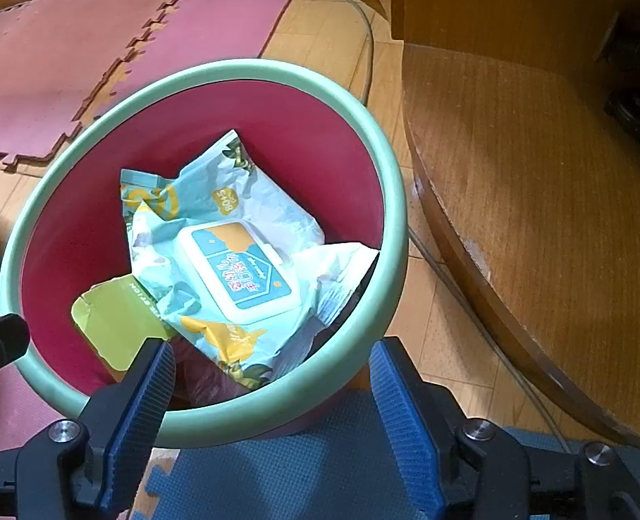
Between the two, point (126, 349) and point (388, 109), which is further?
point (388, 109)

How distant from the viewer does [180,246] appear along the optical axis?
1.008 feet

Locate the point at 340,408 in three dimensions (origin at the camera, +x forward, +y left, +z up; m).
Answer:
(0.423, -0.023, -0.150)

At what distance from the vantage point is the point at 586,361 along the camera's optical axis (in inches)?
11.94

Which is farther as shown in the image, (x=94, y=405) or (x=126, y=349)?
(x=126, y=349)

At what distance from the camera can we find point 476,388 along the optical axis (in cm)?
42.1

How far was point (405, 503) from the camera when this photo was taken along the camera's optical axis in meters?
0.373

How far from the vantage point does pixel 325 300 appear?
250 mm

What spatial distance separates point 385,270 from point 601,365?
9.47 inches

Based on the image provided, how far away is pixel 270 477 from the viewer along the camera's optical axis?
394 millimetres

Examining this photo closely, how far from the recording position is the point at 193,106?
0.302m

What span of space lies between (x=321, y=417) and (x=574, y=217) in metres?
0.312

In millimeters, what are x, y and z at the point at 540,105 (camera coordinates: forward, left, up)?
(418, -250, 166)

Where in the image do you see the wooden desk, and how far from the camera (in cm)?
(555,211), 36.3 cm

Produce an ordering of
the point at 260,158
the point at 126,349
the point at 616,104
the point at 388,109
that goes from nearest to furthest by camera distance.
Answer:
the point at 126,349 → the point at 260,158 → the point at 616,104 → the point at 388,109

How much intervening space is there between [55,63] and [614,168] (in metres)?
1.007

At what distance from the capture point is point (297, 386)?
180 mm

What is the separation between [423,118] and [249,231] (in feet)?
0.726
